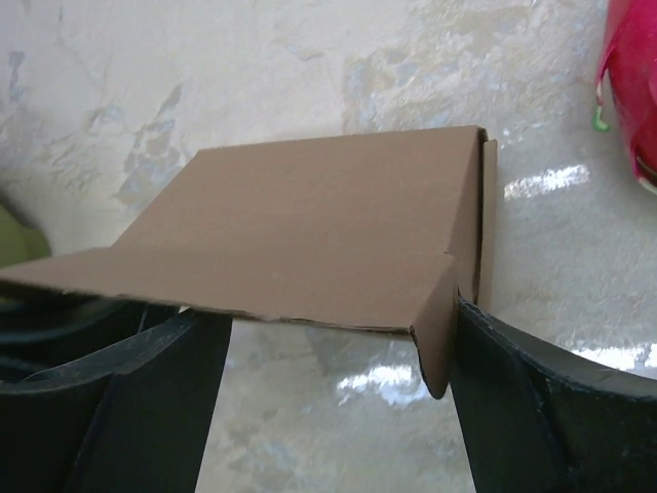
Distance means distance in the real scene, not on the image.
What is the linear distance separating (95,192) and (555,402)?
41.1 cm

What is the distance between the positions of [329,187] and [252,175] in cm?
5.3

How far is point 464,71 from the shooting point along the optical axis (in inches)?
9.32

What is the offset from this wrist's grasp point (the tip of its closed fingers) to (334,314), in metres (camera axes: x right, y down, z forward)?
(0.001, -0.001, -0.042)

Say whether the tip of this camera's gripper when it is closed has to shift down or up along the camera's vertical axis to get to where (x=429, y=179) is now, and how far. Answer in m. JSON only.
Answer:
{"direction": "up", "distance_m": 0.050}

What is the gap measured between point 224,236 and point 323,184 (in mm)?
52

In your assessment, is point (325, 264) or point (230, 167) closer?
point (325, 264)

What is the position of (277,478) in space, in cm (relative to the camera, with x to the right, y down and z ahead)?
(-4.3, 16.3, 29.0)

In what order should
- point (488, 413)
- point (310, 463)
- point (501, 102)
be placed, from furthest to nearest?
point (310, 463) → point (501, 102) → point (488, 413)

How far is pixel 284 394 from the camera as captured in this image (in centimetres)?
28.7

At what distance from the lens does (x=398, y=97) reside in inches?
9.98

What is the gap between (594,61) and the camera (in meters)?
0.209

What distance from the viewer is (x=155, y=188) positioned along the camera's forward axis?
342 millimetres

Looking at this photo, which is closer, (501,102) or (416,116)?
(501,102)

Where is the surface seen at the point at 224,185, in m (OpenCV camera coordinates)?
(-0.060, -0.036, 0.217)

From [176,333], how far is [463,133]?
164mm

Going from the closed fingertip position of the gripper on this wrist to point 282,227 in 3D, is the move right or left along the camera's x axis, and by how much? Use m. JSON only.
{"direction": "left", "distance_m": 0.021}

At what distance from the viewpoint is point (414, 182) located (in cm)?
17.4

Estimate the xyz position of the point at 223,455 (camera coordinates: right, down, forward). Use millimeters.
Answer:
(-88, 157, 310)

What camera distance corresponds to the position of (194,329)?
0.363 ft

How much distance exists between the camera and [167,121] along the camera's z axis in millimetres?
337

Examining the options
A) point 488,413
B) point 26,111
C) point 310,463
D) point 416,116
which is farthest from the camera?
point 26,111

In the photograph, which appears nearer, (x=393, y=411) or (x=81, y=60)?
(x=393, y=411)

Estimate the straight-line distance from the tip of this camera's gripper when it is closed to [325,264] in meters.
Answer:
0.019

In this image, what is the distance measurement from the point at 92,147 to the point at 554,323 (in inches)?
16.02

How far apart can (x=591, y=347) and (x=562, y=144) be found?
10.9 centimetres

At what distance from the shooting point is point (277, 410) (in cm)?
29.0
